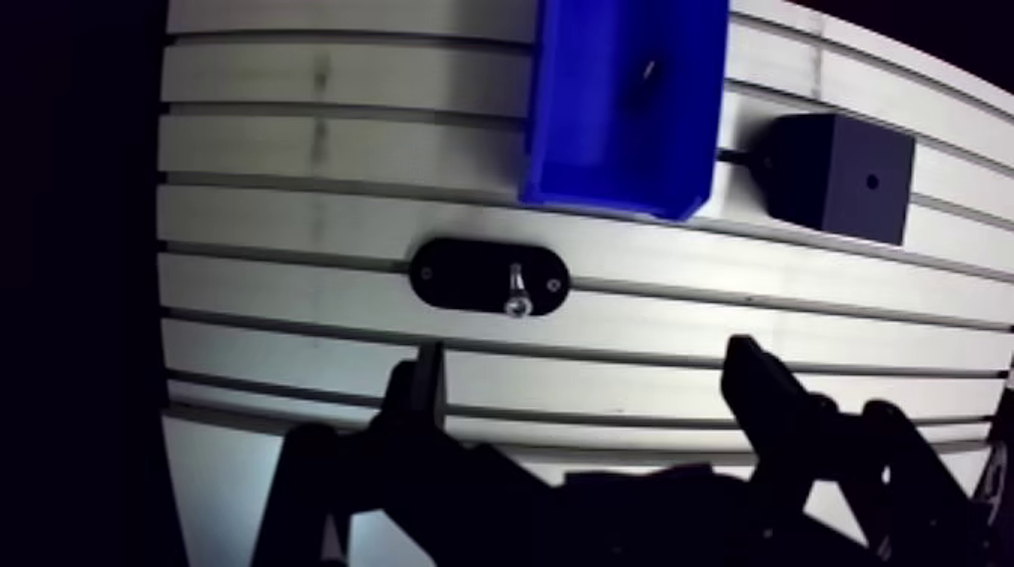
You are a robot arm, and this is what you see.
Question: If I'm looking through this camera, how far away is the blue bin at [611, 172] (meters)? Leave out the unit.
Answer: 0.363

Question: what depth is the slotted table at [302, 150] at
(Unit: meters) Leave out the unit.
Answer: 0.361

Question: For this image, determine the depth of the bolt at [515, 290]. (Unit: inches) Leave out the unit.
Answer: 13.5

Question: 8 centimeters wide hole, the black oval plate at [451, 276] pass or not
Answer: yes

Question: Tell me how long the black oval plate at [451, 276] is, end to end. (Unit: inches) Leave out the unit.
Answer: 4.2

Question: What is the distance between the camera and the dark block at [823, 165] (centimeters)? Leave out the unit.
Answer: 30.6

